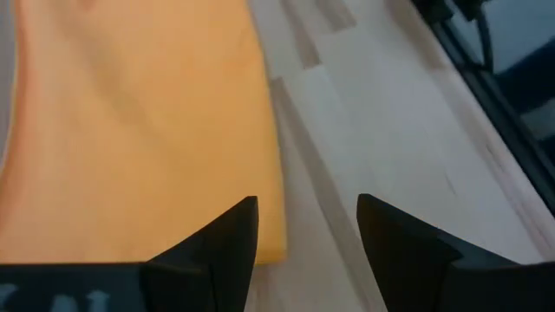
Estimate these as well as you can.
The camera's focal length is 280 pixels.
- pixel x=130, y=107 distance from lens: 21 cm
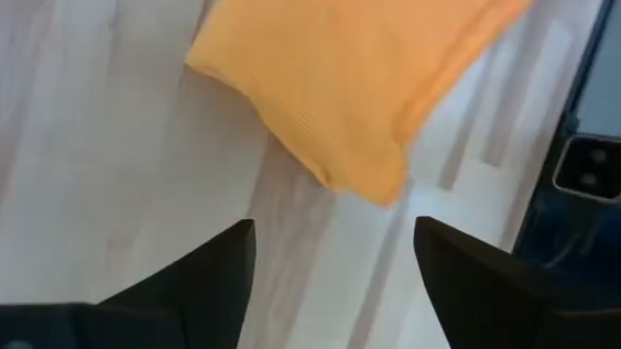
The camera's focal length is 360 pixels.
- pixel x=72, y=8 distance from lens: 11 cm
